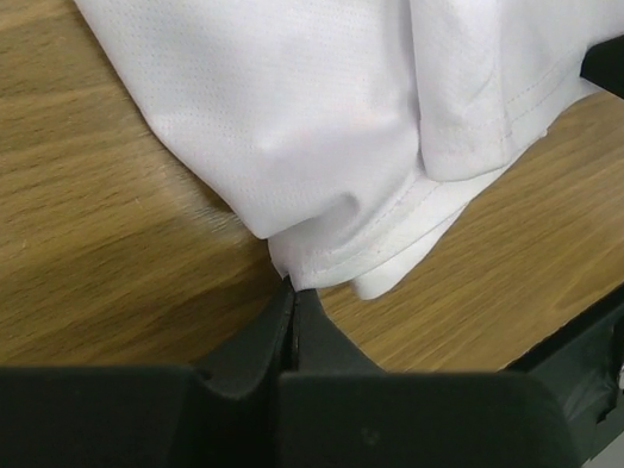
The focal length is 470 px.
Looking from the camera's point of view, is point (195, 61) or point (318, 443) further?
point (195, 61)

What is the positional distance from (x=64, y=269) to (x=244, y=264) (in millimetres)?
48

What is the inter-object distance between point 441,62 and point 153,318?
0.108 meters

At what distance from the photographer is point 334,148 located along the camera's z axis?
0.131 m

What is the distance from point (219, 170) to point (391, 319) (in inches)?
3.83

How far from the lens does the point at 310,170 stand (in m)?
0.127

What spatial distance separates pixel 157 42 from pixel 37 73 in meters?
0.026

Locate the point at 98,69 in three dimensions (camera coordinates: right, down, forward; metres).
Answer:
(-0.049, -0.037, 0.105)

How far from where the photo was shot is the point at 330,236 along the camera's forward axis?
13.8 centimetres

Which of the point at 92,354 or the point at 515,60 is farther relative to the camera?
the point at 515,60

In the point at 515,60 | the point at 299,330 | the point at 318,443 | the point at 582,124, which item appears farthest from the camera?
the point at 582,124

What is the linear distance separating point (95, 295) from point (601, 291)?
274 millimetres

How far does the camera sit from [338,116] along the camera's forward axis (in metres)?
0.131

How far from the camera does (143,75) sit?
0.347ft

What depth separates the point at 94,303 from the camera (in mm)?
121

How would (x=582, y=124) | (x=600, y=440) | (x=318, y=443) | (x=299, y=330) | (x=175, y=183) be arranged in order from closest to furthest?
(x=318, y=443)
(x=299, y=330)
(x=175, y=183)
(x=582, y=124)
(x=600, y=440)

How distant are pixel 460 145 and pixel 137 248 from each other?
9.8 cm

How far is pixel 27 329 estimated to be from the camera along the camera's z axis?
0.374 feet

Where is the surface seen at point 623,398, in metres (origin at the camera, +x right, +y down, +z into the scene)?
(0.223, 0.117, 0.329)

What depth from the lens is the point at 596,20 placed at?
0.183 metres

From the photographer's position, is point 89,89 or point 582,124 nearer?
point 89,89

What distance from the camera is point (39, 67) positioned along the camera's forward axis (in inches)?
3.92

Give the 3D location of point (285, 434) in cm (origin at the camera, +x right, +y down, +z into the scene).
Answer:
(-0.2, 1.3, 3.1)
